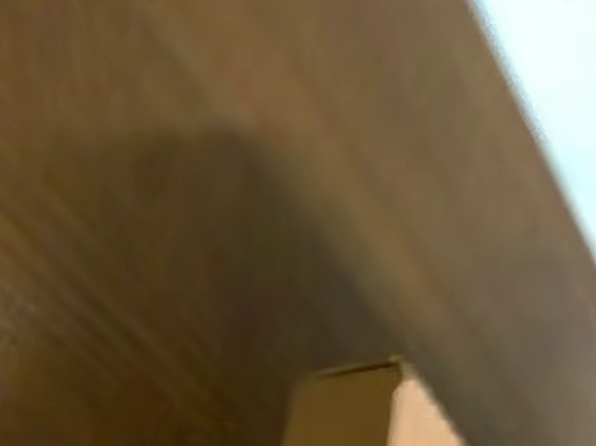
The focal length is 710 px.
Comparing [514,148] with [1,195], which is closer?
[1,195]

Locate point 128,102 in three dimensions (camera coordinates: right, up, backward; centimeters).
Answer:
(-6.0, 4.3, -24.5)

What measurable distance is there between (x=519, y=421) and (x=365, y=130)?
219 millimetres

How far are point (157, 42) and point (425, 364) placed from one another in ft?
0.71

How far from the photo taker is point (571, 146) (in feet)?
1.41

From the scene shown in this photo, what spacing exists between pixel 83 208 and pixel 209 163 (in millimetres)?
56

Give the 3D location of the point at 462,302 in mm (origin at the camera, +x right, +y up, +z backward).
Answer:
(85, -43, -392)

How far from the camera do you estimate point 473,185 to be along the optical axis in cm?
39.0

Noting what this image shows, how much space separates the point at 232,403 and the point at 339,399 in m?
0.06

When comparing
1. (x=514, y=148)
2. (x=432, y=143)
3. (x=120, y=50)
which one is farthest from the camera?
(x=514, y=148)

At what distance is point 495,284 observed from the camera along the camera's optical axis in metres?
0.41

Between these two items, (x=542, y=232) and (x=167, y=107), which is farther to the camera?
(x=542, y=232)

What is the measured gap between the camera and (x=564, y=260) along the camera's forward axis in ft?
1.51

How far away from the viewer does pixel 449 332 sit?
38.5 centimetres

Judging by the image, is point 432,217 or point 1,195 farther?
point 432,217

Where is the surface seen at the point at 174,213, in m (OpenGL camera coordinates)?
(-0.047, 0.004, -0.262)

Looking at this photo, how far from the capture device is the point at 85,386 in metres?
0.24

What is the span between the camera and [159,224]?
257mm

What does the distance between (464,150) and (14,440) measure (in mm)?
265

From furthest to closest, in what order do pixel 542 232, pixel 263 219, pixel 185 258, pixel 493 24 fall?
pixel 542 232, pixel 493 24, pixel 263 219, pixel 185 258

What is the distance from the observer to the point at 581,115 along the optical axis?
408 mm

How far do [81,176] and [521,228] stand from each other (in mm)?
275

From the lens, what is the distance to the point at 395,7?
1.110 feet
